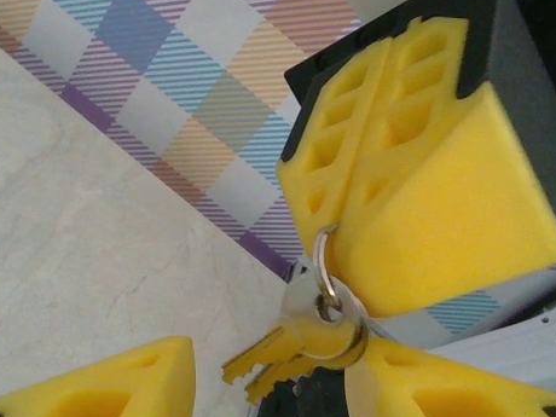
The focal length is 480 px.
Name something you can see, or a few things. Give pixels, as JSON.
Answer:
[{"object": "silver metal ring", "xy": [322, 267]}]

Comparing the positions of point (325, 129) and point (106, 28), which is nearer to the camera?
point (325, 129)

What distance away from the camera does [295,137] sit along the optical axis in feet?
0.370

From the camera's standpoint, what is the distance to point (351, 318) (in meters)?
0.075

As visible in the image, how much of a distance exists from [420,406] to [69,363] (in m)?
0.416

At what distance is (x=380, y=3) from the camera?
0.458ft

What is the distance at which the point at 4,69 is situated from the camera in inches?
23.44

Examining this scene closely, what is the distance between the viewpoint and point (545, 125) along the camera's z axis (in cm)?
8.8

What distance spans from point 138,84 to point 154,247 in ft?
0.827

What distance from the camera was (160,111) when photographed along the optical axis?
0.682m

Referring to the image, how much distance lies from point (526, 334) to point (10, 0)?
751 millimetres

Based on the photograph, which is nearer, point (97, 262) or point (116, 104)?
point (97, 262)

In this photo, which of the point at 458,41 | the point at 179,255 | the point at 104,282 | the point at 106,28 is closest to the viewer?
the point at 458,41

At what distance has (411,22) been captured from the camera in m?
0.109

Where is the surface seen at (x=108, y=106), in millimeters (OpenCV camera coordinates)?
(-254, -152, 697)

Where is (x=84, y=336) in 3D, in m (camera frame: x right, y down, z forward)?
(-0.180, 0.118, 0.440)

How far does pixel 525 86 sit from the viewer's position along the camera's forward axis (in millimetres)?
85

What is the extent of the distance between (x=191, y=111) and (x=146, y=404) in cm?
63.7
